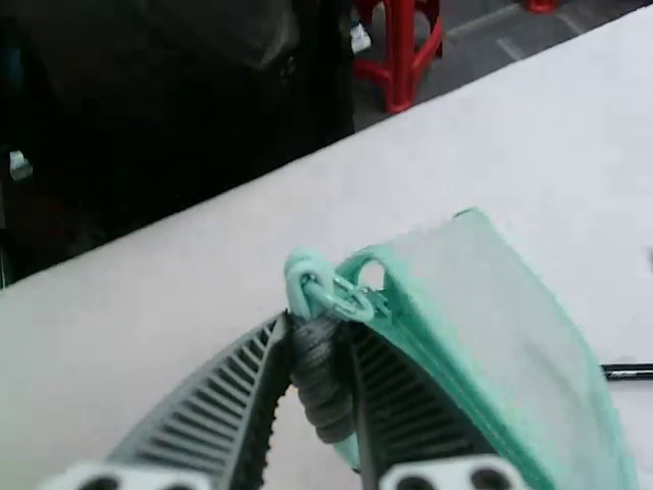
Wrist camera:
How far away does the spot at pixel 359,196 sit from the point where this was shot (metres)? No need to be exact. Just the number.
0.39
Please report the distance between the lens and the spot at pixel 393,161. (in metres) No need to be exact. Just the number.
0.40
Depth to the spot at pixel 517,196, please. (in metres) No need to be exact. Just the number.
0.37
How much distance separates the camera from the spot at pixel 241,370 (metres)? No need to be exact. Just the number.
0.11
Which of the spot at pixel 567,320 and the spot at pixel 628,129 is at the front, depth-wise?
spot at pixel 567,320
Please report the distance between the lens and the spot at pixel 274,271. (in metres) No need to be exact. Just the number.
0.37
